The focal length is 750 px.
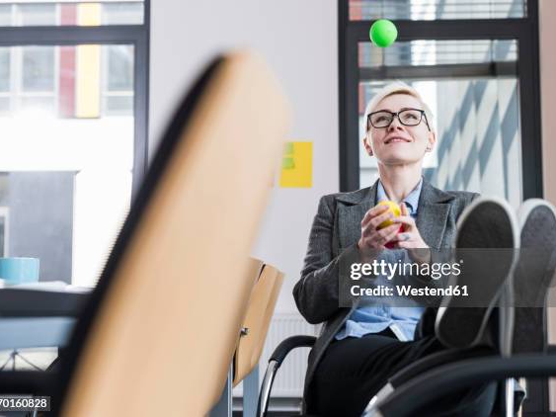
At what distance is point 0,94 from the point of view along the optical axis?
444cm

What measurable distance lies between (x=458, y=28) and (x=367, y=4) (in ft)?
1.76

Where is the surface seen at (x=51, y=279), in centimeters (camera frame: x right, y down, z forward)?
(-130, 40, 431)

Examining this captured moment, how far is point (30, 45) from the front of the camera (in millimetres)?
4438

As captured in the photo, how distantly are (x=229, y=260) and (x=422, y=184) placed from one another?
4.06 ft

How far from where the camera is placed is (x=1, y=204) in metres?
4.39

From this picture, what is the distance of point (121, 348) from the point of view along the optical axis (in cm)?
45

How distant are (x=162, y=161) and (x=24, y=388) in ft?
3.12

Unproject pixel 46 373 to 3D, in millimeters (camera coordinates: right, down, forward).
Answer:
(-364, 259, 1184)

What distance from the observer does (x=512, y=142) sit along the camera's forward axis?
168 inches

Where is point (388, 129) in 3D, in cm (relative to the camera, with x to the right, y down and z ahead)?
(25, -18, 171)

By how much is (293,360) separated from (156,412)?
3.61 meters

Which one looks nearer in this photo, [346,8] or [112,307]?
[112,307]

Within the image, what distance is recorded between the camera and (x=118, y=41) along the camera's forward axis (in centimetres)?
439

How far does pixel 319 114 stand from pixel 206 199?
3.82 meters

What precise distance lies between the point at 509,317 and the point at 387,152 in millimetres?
927

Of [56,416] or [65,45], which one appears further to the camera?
[65,45]

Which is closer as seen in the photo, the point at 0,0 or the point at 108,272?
the point at 108,272

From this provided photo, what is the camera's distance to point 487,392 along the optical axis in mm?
1006

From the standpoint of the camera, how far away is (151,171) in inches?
17.8

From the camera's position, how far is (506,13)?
4.31m
